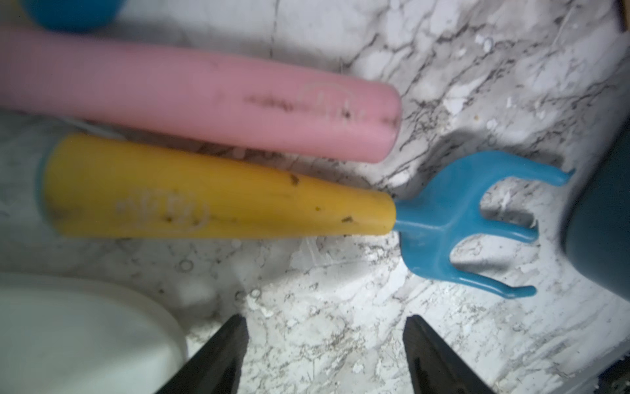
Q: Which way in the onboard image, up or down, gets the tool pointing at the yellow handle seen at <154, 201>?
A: I'd say up.
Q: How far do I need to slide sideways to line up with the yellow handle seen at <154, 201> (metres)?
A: Close to 0.042 m left.
